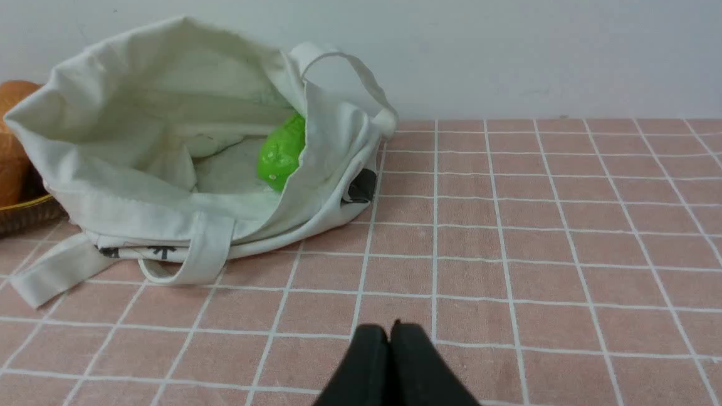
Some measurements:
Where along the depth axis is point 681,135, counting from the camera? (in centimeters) 54.1
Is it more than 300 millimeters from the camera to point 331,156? yes
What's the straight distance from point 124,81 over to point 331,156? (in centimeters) 15.8
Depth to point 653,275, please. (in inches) 14.7
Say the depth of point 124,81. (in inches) 15.9
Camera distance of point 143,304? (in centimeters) 34.8
